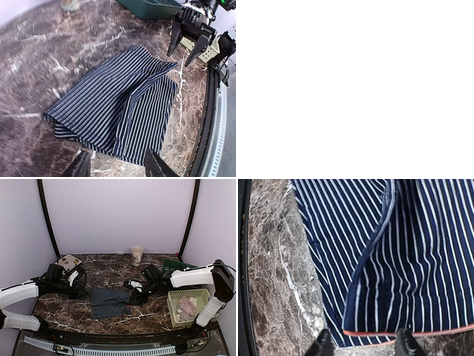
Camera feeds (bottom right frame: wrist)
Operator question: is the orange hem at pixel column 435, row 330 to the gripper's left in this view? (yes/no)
no
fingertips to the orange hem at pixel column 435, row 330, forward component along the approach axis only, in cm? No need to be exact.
3 cm
